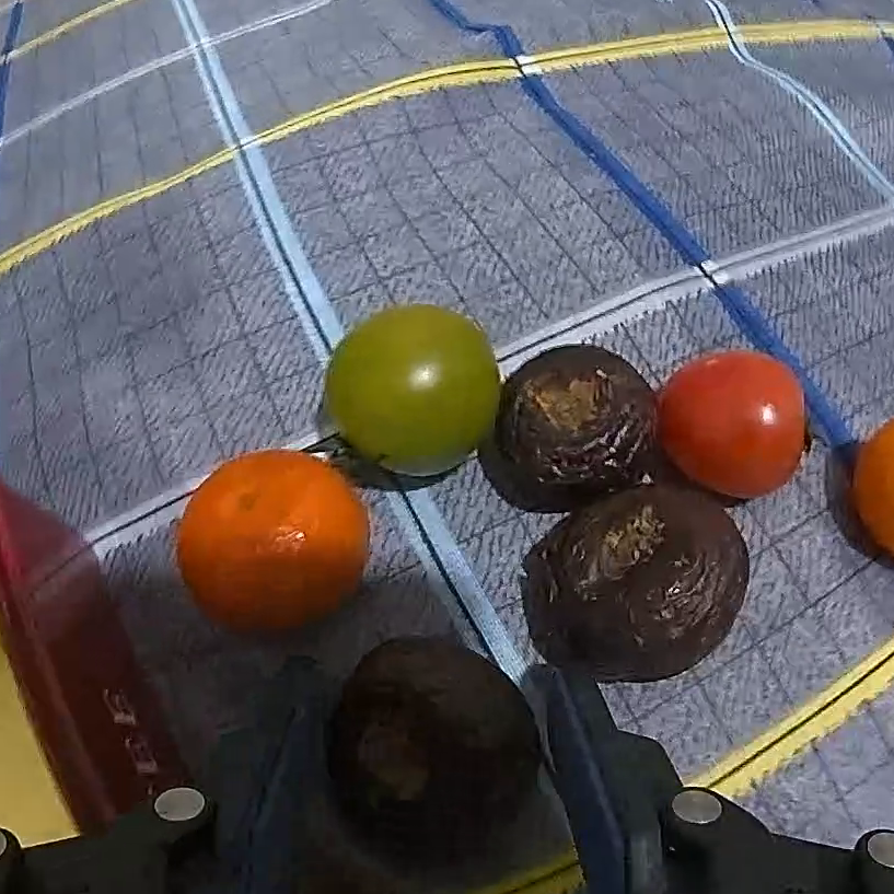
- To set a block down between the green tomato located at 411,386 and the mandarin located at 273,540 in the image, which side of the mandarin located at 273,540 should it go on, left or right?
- Right
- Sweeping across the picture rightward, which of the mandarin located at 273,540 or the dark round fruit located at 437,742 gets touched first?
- The mandarin
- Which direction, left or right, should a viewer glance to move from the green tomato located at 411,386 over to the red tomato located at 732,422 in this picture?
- Right
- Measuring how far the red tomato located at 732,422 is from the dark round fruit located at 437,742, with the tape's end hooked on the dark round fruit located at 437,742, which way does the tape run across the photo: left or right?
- Right
